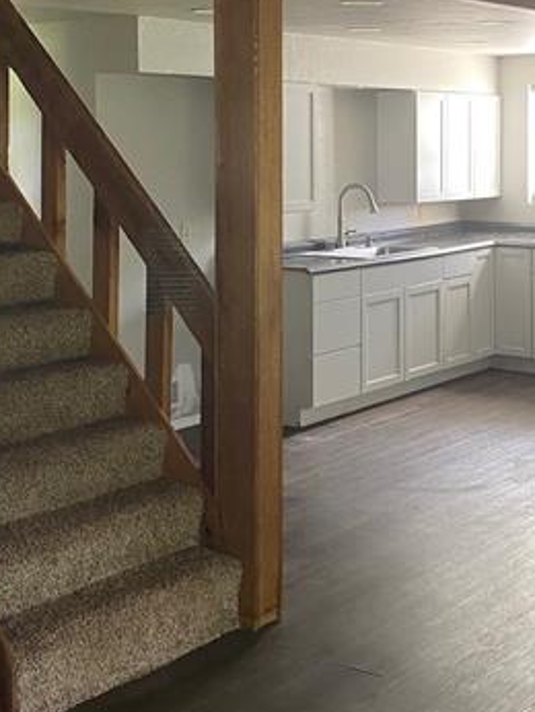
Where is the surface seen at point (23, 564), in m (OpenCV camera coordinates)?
(-0.74, 0.63, 3.90)

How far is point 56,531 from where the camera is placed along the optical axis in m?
4.07

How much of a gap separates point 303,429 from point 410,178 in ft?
6.85

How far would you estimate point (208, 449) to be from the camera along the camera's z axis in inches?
176

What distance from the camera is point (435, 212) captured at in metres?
8.91

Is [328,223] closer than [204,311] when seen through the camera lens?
No

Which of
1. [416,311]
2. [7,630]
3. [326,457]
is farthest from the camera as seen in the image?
[416,311]

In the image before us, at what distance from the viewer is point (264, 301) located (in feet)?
13.4

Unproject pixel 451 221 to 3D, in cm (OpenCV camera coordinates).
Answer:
(138, -101, 908)

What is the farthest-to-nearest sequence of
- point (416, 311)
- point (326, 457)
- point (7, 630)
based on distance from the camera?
point (416, 311) → point (326, 457) → point (7, 630)

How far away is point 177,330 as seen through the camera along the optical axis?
6.81m

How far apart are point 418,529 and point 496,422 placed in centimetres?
195

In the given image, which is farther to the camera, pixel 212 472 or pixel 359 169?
pixel 359 169

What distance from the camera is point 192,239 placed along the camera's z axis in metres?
6.81

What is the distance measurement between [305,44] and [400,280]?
1.54m

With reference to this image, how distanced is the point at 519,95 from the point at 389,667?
5.84 m

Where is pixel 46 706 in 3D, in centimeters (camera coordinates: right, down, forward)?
(-64, 100, 376)

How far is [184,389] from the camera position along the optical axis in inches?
269

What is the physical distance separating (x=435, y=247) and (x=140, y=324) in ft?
7.64

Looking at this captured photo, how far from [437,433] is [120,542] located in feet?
10.0

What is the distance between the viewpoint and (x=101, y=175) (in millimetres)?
4831

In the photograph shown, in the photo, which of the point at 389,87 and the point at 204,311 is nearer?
the point at 204,311

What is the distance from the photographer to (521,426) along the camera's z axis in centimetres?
699
